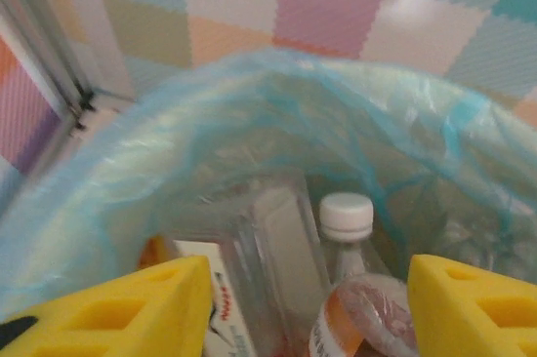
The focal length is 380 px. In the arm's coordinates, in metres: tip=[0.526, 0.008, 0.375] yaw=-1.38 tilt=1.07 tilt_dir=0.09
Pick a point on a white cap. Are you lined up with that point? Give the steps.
White cap: at (346, 216)
Going straight down, the gripper lands at: (268, 329)
Offset right in the picture ≈ 0.044 m
Offset up in the picture ≈ 0.062 m
Picture right, in the arm's axes = (cos(yaw), sin(yaw)) = (cos(-1.38), sin(-1.38)) = (0.190, -0.982)
Picture up, in the arm's axes = (-sin(yaw), cos(yaw)) = (0.982, 0.190)
Move = offset right × picture right + offset up × picture up = 0.044 × (0.190, -0.982) + 0.062 × (0.982, 0.190) = (0.069, -0.031) m
Goal = tip + move = (0.526, 0.008) + (0.069, -0.031) = (0.595, -0.023) m
Length of the move = √(0.069² + (-0.031)²) = 0.076 m
Lined up (within 0.02 m)? 0.076 ≥ 0.02, so no
